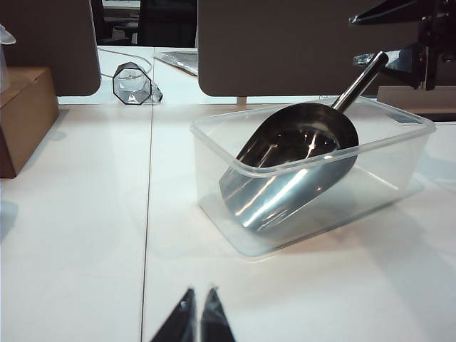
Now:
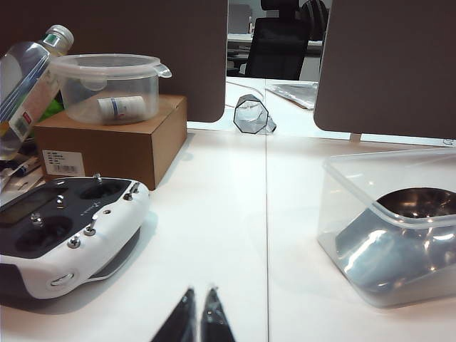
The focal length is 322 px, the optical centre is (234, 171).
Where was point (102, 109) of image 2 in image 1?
out of view
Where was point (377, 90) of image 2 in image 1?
[254, 52]
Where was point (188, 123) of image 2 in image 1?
[59, 98]
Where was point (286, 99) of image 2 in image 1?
[175, 67]
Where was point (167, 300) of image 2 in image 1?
[27, 295]
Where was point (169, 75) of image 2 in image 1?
[13, 41]
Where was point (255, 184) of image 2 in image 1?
[137, 157]
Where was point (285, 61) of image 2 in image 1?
[178, 29]
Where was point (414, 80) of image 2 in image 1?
[286, 41]
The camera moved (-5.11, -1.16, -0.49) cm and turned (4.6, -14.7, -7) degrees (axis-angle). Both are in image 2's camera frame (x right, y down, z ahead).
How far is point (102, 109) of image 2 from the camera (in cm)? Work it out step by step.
In image 1: out of view, so can't triangulate
Estimated depth ~ 47.2 cm
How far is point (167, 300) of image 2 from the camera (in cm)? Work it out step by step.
In image 1: (27, 295)
Lens distortion: small
Corrected for the turn = (27, 295) rotated by (-4.6, 14.7, 7) degrees = (112, 289)
Parallax in x = 112 - 167 = -55 px
Pixels from centre = 112 - 234 = -122 px
Depth = (focal length * move right - pixels from centre * move ahead) / parallax = (322 * (-5.11) - (-122) * (-0.49)) / (-55) = (-1645.42 - 59.78) / (-55) = -1705.2 / (-55) = 31.0 cm
